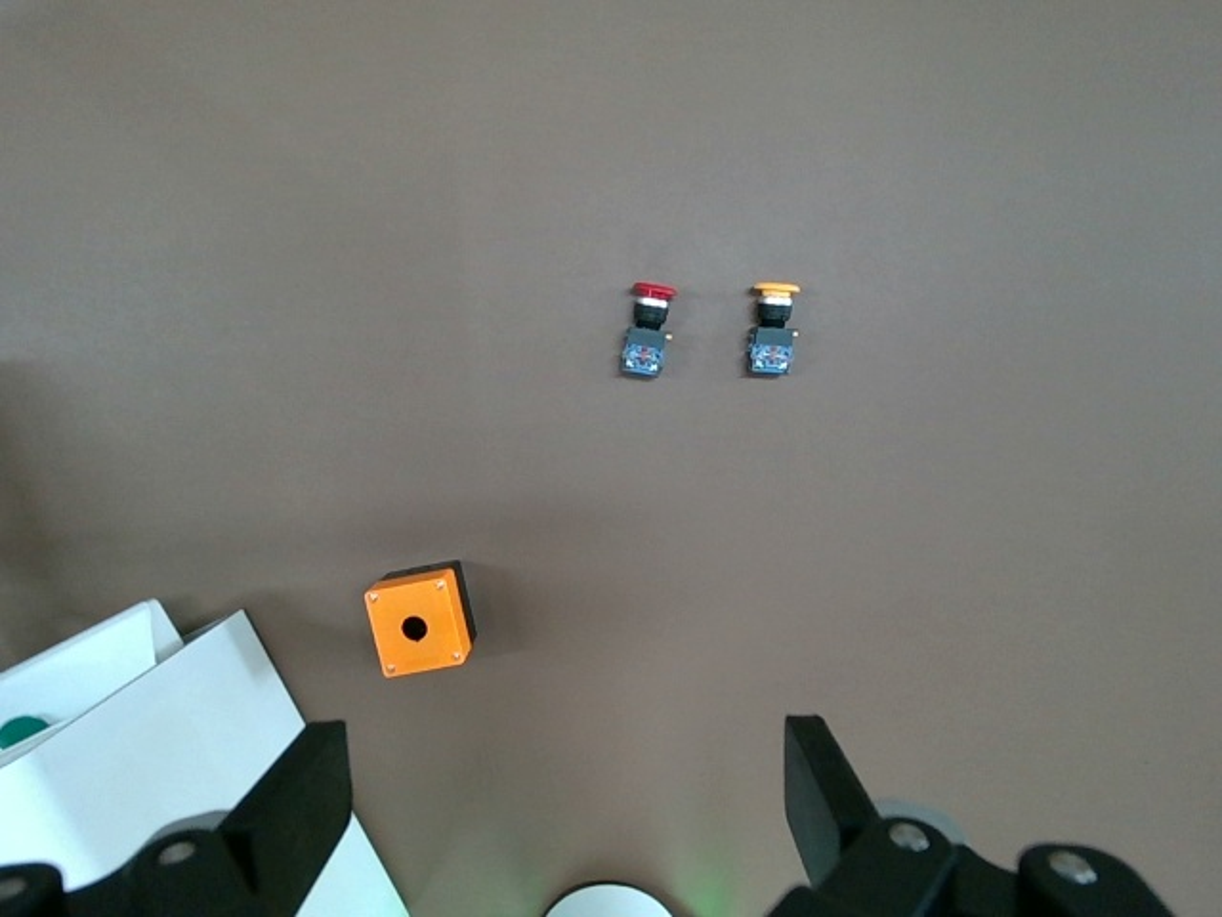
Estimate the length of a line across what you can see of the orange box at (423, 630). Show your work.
Physical size ~ 8.7 cm
Edge pixels: (409, 570), (433, 668)
Apparent size = sqrt((433 - 409)**2 + (668 - 570)**2) = 101 px
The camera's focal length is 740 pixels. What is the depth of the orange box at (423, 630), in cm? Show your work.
Distance from the camera = focal length * physical size / apparent size = 740 * 8.7 / 101 = 63.7 cm
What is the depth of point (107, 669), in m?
0.61
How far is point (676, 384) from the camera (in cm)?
66.4
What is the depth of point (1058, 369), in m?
0.66
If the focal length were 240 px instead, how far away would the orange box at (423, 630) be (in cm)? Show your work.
Distance from the camera = focal length * physical size / apparent size = 240 * 8.7 / 101 = 20.7 cm
